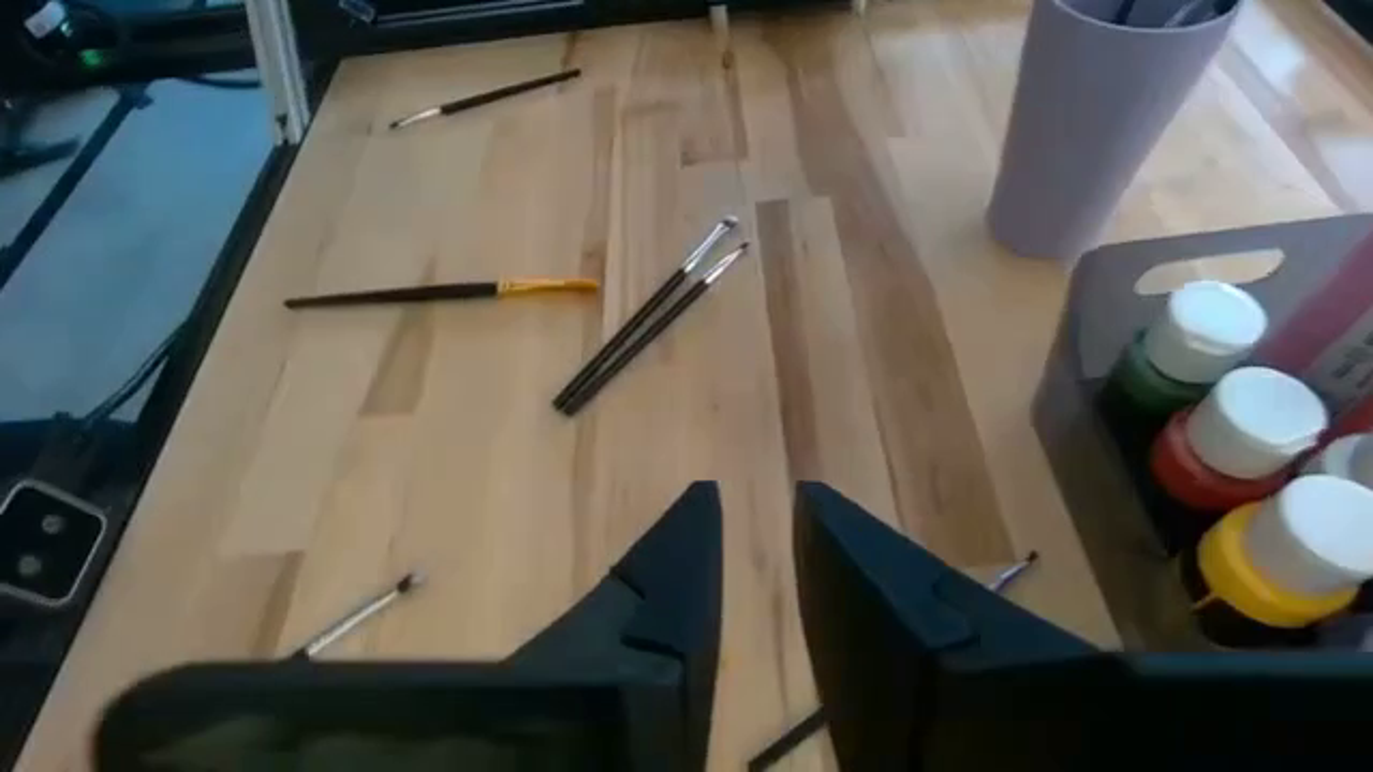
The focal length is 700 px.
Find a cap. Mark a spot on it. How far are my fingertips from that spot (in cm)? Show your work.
Where the fingertips would meet: at (767, 503), depth ≈ 10.9 cm
Cap: at (1204, 335), depth ≈ 21.2 cm
Forward = object depth - fingertip depth = 21.2 - 10.9 = 10.3 cm
Right of the fingertips ≈ 14.5 cm
Down from the fingertips ≈ -3.4 cm
Straight-line distance = sqrt(forward^2 + right^2 + down^2) = sqrt(10.3^2 + 14.5^2 + (-3.4)^2) = 18.1 cm
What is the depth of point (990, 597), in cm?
6.7
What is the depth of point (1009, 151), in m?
0.343
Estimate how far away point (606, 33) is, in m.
0.538
